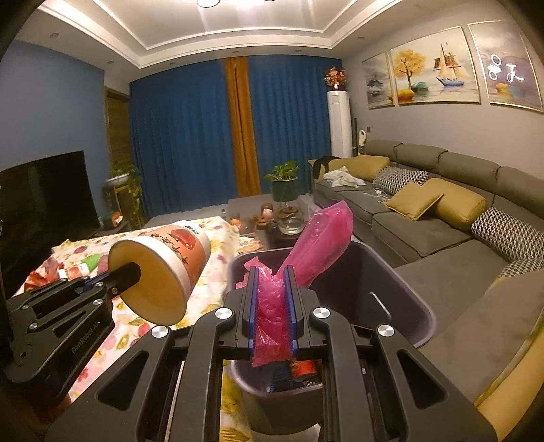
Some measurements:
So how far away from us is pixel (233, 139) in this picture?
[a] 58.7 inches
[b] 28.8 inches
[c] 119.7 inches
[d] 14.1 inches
[c]
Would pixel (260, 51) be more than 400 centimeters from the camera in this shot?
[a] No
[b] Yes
[a]
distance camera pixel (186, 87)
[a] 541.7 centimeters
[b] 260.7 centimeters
[b]
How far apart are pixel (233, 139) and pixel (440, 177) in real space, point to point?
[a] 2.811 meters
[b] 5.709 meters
[a]
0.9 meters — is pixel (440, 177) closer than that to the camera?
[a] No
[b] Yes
[a]
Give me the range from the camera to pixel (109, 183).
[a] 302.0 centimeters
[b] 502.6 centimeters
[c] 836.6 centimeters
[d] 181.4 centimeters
[d]
